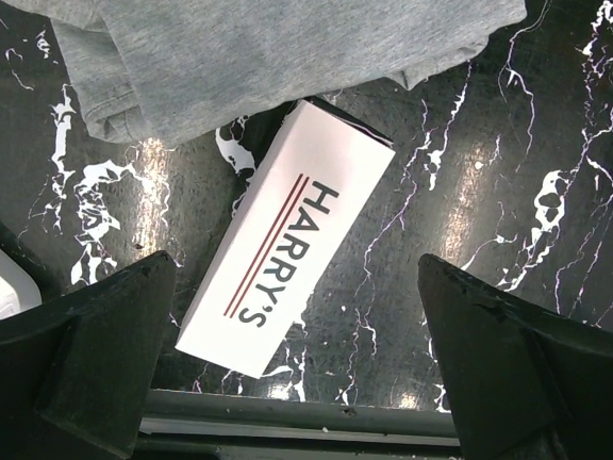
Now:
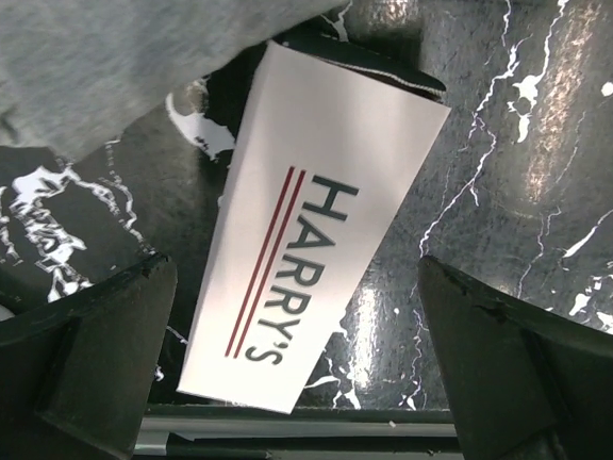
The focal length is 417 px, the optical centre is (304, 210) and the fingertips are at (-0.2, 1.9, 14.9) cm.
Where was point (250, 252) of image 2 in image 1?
[263, 229]
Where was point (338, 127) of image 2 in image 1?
[333, 153]
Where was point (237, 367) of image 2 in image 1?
[230, 328]
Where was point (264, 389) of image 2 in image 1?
[244, 352]
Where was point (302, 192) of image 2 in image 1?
[305, 191]
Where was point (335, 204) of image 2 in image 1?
[324, 202]
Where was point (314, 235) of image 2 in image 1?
[307, 221]
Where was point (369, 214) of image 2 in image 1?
[343, 211]
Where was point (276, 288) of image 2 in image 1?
[274, 258]
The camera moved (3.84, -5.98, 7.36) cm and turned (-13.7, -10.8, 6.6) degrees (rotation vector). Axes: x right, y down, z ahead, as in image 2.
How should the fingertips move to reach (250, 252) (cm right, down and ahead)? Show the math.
Same point in image 1: (263, 229)
Lens distortion: small
Without the rotation = (263, 229) rotated by (13.7, 10.8, -6.6) degrees = (339, 128)
Parallax in y = 128 − 252 = -124 px
Pixels from centre = 128 − 210 = -82 px
Depth = (focal length × move down − pixels from centre × move ahead) / parallax = (417 × (-5.98) − (-82) × 7.36) / (-124) = (-2493.66 − (-603.52)) / (-124) = -1890.14 / (-124) = 15.2 cm
Right of the camera = (x − centre x) × depth / focal length = (250 − 304) × 15.2 / 417 = -2.0 cm
Down from the camera = (y − centre y) × depth / focal length = (252 − 210) × 15.2 / 417 = 1.5 cm
From the fingertips = (right, down, depth) − fingertips = (-2.0, 1.5, 15.2) − (-0.2, 1.9, 14.9) = (-1.8, -0.4, 0.3) cm
Would the fingertips close on that exact spot? yes
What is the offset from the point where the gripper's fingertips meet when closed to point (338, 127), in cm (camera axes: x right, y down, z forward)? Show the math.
Same point in image 1: (333, 153)
Lens distortion: small
Without the rotation = (333, 153) rotated by (13.7, 10.8, -6.6) degrees = (405, 34)
Parallax in y = 34 − 127 = -93 px
Pixels from centre = 34 − 210 = -176 px
Depth = (focal length × move down − pixels from centre × move ahead) / parallax = (417 × (-5.98) − (-176) × 7.36) / (-93) = (-2493.66 − (-1295.36)) / (-93) = -1198.3 / (-93) = 12.9 cm
Right of the camera = (x − centre x) × depth / focal length = (338 − 304) × 12.9 / 417 = 1.1 cm
Down from the camera = (y − centre y) × depth / focal length = (127 − 210) × 12.9 / 417 = -2.6 cm
From the fingertips = (right, down, depth) − fingertips = (1.1, -2.6, 12.9) − (-0.2, 1.9, 14.9) = (1.3, -4.5, -2.0) cm
Would the fingertips close on that exact spot? no
